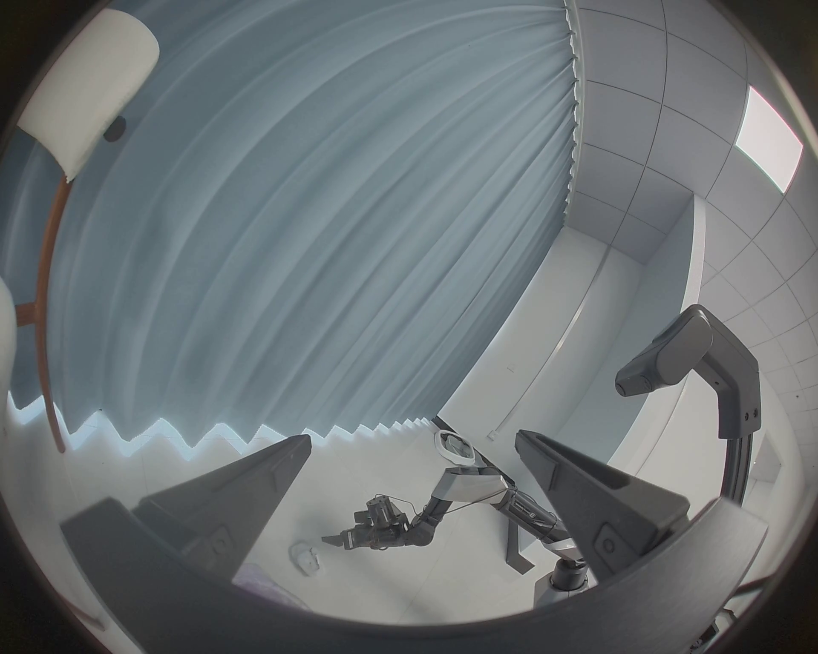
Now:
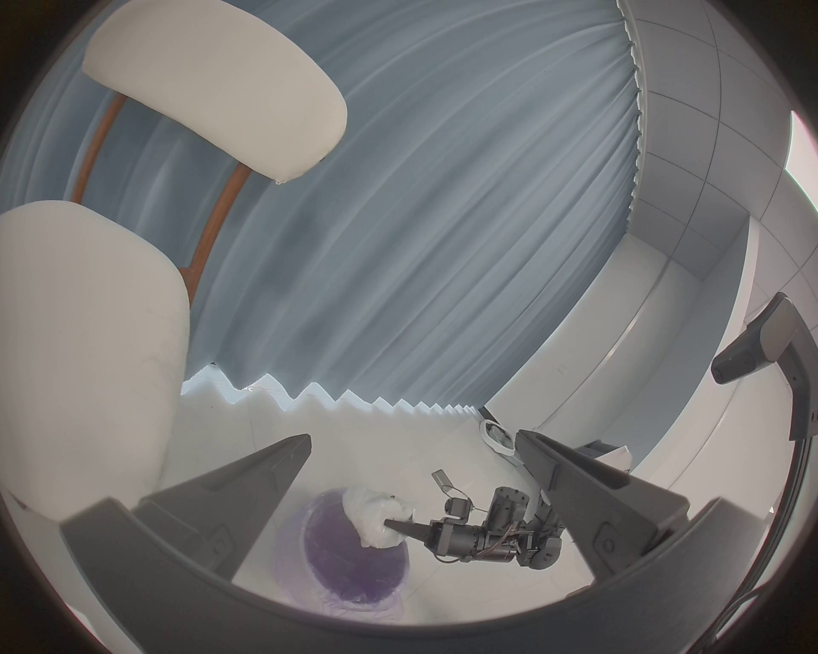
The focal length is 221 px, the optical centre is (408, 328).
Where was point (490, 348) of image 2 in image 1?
[430, 357]
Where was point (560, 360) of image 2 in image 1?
[508, 358]
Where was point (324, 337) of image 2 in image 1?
[206, 370]
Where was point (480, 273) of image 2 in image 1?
[401, 273]
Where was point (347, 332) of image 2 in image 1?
[229, 362]
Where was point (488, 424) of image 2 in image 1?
[444, 435]
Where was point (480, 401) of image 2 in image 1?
[432, 411]
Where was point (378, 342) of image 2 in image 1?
[281, 369]
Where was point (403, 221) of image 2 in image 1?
[283, 213]
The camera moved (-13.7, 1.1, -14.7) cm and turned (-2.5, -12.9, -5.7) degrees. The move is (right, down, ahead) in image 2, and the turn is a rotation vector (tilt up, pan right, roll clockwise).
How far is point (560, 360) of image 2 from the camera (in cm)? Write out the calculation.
Same point in image 1: (508, 358)
Lens distortion: too large to triangulate
Depth: about 202.7 cm
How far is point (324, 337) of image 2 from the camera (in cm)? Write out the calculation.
Same point in image 1: (206, 370)
Lens distortion: too large to triangulate
Depth: about 68.9 cm
